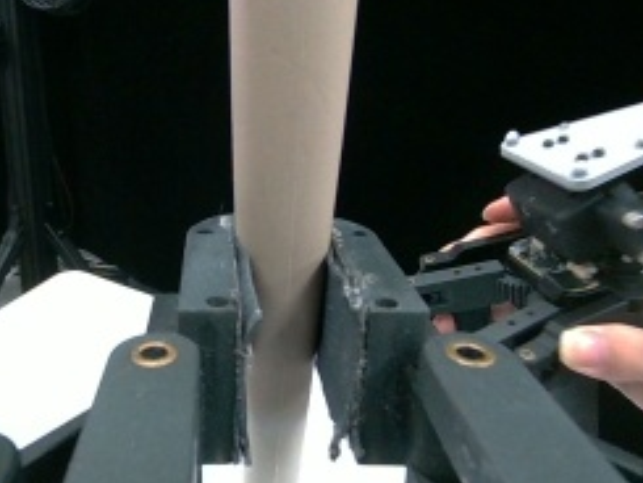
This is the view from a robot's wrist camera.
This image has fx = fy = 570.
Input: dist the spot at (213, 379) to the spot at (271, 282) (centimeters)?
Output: Looks like 2 cm.
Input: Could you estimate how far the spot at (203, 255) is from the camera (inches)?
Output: Close to 4 in.
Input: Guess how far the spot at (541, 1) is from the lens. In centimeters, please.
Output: Approximately 98 cm.
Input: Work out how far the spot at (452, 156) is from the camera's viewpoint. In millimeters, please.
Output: About 1112 mm from the camera.
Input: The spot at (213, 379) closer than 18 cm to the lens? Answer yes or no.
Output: yes
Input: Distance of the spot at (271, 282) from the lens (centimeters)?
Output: Around 9 cm.
